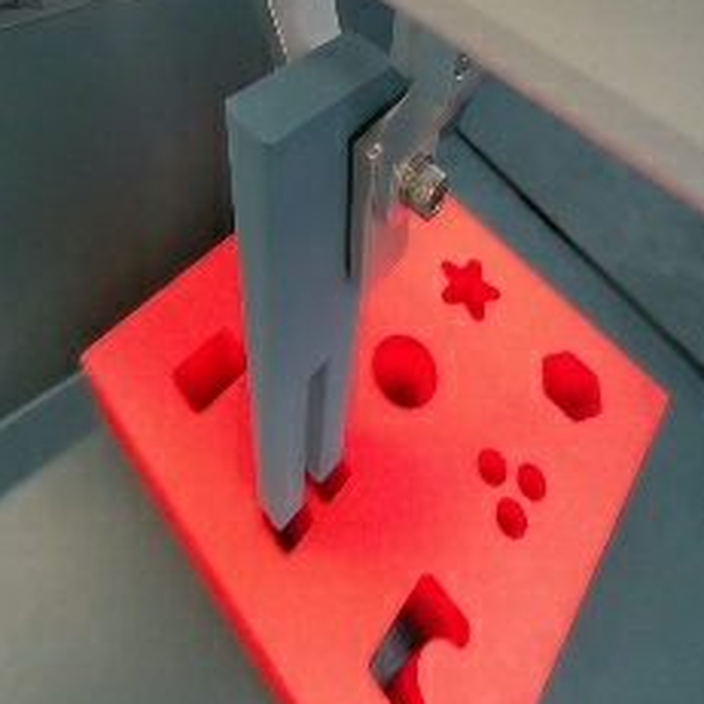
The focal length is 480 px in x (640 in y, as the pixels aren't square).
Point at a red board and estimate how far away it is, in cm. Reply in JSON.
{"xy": [476, 507], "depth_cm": 22.4}
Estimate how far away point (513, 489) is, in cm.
23.1
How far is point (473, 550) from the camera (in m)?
0.21
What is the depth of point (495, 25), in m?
0.07
